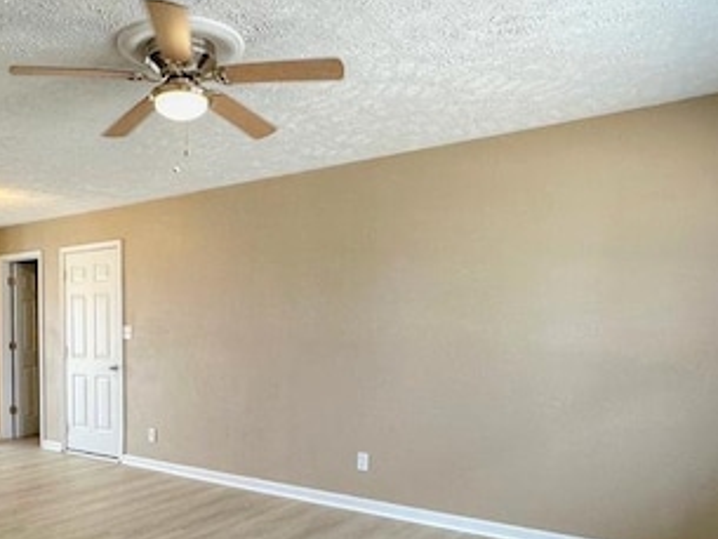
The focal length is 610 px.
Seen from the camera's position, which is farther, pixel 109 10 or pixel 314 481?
pixel 314 481

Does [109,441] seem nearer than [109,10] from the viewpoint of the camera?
No

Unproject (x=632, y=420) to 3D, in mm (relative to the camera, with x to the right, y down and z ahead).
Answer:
(1439, 849, 3673)

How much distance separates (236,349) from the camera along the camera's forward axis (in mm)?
4937

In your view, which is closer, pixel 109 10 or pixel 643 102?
pixel 109 10

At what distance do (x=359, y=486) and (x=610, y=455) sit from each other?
1.63 meters

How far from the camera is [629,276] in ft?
12.3

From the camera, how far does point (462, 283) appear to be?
415 centimetres

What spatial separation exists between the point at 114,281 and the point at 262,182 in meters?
1.94

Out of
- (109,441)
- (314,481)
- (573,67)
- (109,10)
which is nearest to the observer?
(109,10)

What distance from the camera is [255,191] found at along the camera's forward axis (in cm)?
495

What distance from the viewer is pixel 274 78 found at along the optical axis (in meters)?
2.19

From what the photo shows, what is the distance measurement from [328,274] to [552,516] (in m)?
2.12

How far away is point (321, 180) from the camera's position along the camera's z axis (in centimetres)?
469

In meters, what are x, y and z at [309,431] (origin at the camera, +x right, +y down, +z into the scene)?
(-0.42, 1.25, 4.57)

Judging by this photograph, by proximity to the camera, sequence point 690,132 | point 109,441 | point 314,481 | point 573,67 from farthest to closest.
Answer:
point 109,441 → point 314,481 → point 690,132 → point 573,67

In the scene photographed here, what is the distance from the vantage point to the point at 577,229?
12.7 ft

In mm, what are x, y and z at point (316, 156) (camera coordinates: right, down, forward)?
(-349, -780, 4354)

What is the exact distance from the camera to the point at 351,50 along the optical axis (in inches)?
105

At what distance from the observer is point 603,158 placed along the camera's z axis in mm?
3836

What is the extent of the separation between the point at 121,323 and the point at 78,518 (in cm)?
217

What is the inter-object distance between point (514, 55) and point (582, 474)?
92.9 inches

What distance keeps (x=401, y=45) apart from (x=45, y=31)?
1429mm
